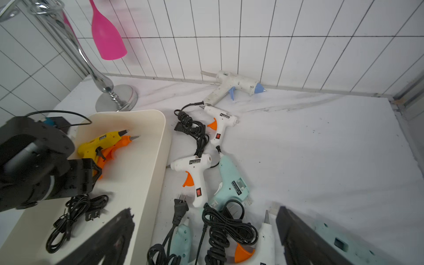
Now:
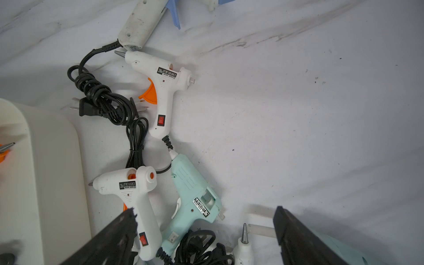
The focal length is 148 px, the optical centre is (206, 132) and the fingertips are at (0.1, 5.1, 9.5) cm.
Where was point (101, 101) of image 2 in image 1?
[188, 124]
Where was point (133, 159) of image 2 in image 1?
[197, 154]
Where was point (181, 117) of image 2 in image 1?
[228, 140]
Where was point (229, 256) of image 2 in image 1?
[253, 227]
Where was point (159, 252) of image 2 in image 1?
[205, 204]
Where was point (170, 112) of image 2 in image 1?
[223, 134]
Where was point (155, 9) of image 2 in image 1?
[223, 91]
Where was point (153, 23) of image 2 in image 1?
[220, 97]
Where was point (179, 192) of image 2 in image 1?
[222, 176]
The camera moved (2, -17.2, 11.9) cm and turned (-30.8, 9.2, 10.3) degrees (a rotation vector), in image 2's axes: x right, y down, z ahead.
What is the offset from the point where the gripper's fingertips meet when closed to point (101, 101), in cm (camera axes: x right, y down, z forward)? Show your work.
In image 1: (188, 124)
Lens distortion: small
Without the rotation = (188, 124) rotated by (30.8, -9.2, -10.3) degrees = (147, 38)
Parallax in y = 38 − 101 = -63 px
Pixels from centre = 38 − 132 = -94 px
Depth = (focal length × move down − pixels from centre × move ahead) ÷ parallax = (148 × (-17.2) − (-94) × 11.9) ÷ (-63) = (-2545.6 − (-1118.6)) ÷ (-63) = -1427 ÷ (-63) = 22.7 cm
Right of the camera ≈ -16.1 cm
Down from the camera ≈ -4.4 cm
From the fingertips = (right, down, depth) − fingertips = (-16.1, -4.4, 22.7) − (0.1, 5.1, 9.5) = (-16.2, -9.5, 13.2) cm
Would closing now pinch that exact spot? no
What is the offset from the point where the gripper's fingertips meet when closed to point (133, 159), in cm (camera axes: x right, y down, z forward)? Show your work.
In image 1: (197, 154)
Lens distortion: small
Without the rotation = (197, 154) rotated by (30.8, -9.2, -10.3) degrees = (168, 75)
Parallax in y = 75 − 159 = -84 px
Pixels from centre = 75 − 132 = -57 px
Depth = (focal length × move down − pixels from centre × move ahead) ÷ parallax = (148 × (-17.2) − (-57) × 11.9) ÷ (-84) = (-2545.6 − (-678.3)) ÷ (-84) = -1867.3 ÷ (-84) = 22.2 cm
Right of the camera ≈ -11.1 cm
Down from the camera ≈ 3.8 cm
From the fingertips = (right, down, depth) − fingertips = (-11.1, 3.8, 22.2) − (0.1, 5.1, 9.5) = (-11.2, -1.3, 12.7) cm
Would closing now pinch that exact spot? no
